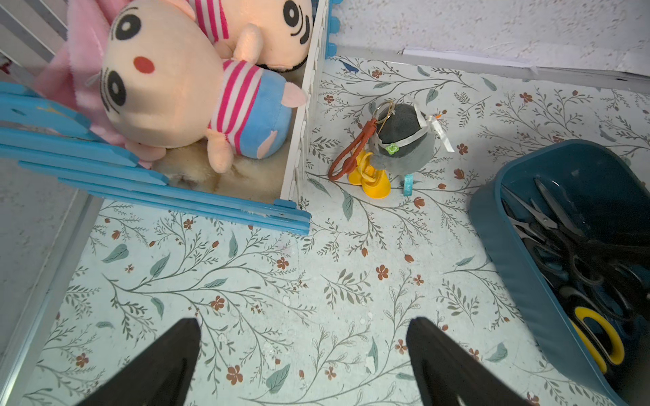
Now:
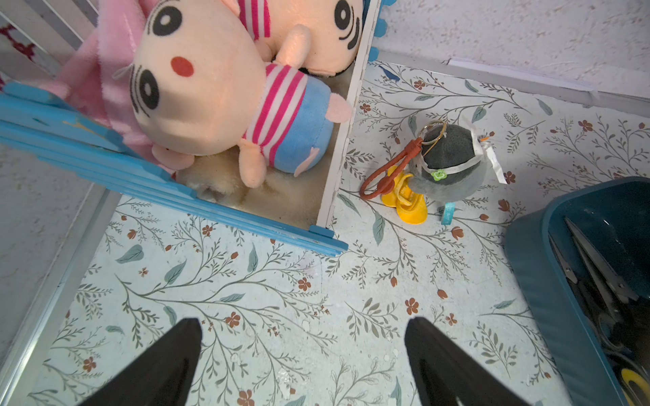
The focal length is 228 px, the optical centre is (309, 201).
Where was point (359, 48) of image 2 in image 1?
[310, 42]
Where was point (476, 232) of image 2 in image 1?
[436, 200]
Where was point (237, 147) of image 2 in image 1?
[205, 139]
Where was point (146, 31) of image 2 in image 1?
[110, 37]
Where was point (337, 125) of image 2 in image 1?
[294, 110]
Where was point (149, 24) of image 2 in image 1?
[112, 31]
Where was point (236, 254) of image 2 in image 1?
[216, 242]
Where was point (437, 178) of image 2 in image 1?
[391, 151]
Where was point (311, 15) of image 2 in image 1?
[262, 15]
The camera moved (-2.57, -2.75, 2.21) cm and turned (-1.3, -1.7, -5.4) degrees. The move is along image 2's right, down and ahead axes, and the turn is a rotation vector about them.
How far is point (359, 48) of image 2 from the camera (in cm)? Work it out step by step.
In image 1: (310, 42)
Lens distortion: small, but non-square pixels can throw off triangulation
Depth by eye: about 24.5 cm
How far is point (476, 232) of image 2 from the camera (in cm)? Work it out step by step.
In image 1: (436, 200)
Lens distortion: small
Without the rotation = (436, 200) rotated by (1.3, 1.7, 5.4) degrees = (445, 207)
Parallax in x = 445 - 476 = -31 px
Pixels from centre = 445 - 309 = 136 px
Depth = (focal length * move right - pixels from centre * move ahead) / parallax = (228 * (-2.57) - 136 * 2.21) / (-31) = (-585.96 - 300.56) / (-31) = -886.52 / (-31) = 28.6 cm
